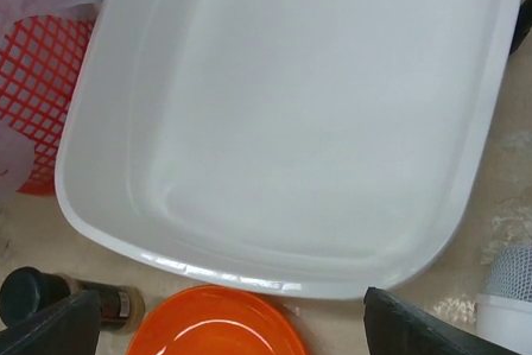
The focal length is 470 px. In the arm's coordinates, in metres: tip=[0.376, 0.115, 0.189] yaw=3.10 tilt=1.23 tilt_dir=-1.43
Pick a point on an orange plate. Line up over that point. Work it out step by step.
Orange plate: at (213, 336)
Going straight down, the gripper lands at: (356, 345)
Offset right in the picture ≈ -0.098 m
Offset up in the picture ≈ 0.010 m
Picture right, in the arm's axes = (cos(yaw), sin(yaw)) = (cos(3.10), sin(3.10)) = (-0.999, 0.042)
Picture up, in the arm's axes = (-sin(yaw), cos(yaw)) = (-0.042, -0.999)
Move = offset right × picture right + offset up × picture up = -0.098 × (-0.999, 0.042) + 0.010 × (-0.042, -0.999) = (0.097, -0.014) m
New position = tip + move = (0.376, 0.115) + (0.097, -0.014) = (0.473, 0.101) m
Length of the move = √(0.097² + (-0.014)²) = 0.098 m
Lined up before the move (within 0.02 m)? 0.098 ≥ 0.02, so no
